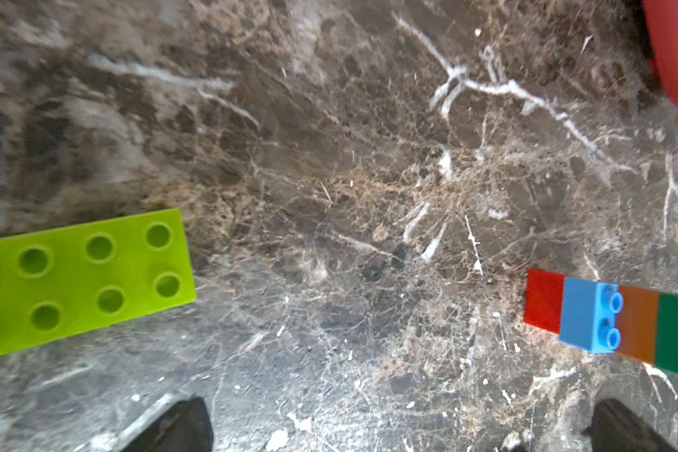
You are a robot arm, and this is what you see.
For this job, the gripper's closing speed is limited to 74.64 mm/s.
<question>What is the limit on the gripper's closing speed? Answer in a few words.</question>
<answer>74.64 mm/s</answer>
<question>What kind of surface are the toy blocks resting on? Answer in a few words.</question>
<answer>A brown and grey marble-patterned surface</answer>
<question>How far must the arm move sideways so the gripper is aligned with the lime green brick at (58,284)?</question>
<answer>left by 4.1 inches</answer>
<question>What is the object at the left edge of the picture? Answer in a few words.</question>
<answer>A lime green toy brick</answer>
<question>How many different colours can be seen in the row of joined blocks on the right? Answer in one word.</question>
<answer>Four</answer>
